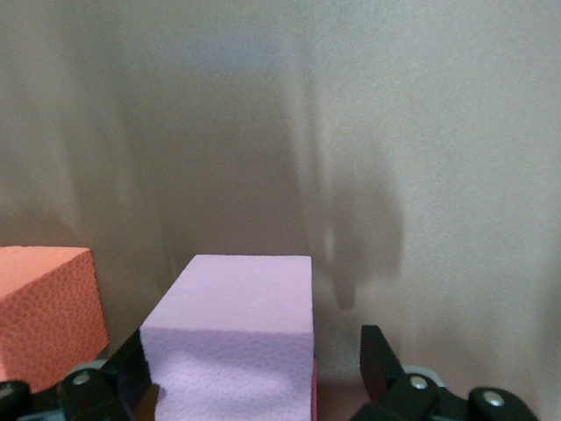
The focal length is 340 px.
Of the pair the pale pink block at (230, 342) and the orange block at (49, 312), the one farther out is the orange block.
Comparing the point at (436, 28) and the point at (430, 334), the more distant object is the point at (430, 334).
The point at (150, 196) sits 16.7 cm from the camera.
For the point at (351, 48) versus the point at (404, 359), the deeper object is the point at (404, 359).
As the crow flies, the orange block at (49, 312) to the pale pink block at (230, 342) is 9.5 cm.
